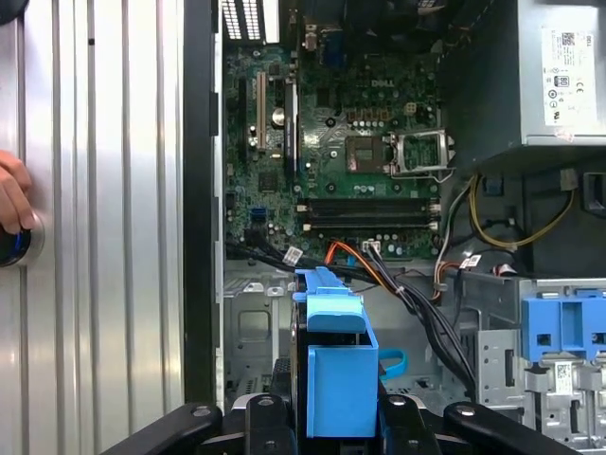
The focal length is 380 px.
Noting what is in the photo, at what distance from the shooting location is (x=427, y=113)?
431 millimetres

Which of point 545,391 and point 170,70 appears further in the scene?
point 170,70

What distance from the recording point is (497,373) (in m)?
0.282

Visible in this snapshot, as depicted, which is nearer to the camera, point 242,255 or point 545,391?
point 545,391

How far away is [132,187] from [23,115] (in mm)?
153

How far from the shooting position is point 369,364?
0.358 ft

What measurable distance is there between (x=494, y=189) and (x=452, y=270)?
0.128m

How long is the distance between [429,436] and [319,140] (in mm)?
370

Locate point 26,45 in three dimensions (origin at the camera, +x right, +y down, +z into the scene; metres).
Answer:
(-0.322, -0.220, 0.437)

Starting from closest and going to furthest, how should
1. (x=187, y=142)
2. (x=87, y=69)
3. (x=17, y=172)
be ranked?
(x=187, y=142) < (x=17, y=172) < (x=87, y=69)

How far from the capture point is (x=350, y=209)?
419 millimetres

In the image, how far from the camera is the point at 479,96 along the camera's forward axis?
13.99 inches

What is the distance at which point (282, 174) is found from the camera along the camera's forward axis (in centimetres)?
42.4

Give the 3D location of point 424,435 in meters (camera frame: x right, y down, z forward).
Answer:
(0.031, 0.050, 0.092)

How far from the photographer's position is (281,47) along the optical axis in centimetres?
42.6

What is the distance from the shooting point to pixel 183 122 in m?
0.265

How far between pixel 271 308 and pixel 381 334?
5.25 inches

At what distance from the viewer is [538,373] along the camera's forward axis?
28.0 centimetres

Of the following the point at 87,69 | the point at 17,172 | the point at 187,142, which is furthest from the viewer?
the point at 87,69

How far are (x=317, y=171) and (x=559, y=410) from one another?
1.007ft

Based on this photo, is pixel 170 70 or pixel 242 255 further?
pixel 170 70

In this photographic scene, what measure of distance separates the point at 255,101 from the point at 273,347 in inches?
10.97

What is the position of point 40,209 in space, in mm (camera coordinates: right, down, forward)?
(-303, -26, 432)
